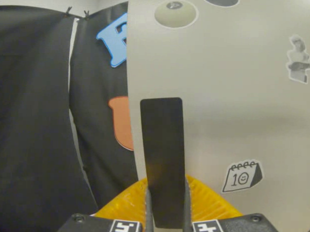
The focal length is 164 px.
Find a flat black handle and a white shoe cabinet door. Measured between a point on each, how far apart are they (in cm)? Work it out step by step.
Flat black handle: at (162, 152), depth ~ 12.6 cm
White shoe cabinet door: at (242, 98), depth ~ 15.8 cm
Gap across the image ~ 9.9 cm
Depth gap = 15.8 - 12.6 = 3.2 cm
Distance = sqrt(gap across the image**2 + depth gap**2) = sqrt(9.9**2 + 3.2**2) = 10.4 cm
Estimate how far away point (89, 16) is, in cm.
89.0
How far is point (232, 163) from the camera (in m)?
0.167
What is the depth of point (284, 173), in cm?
15.8
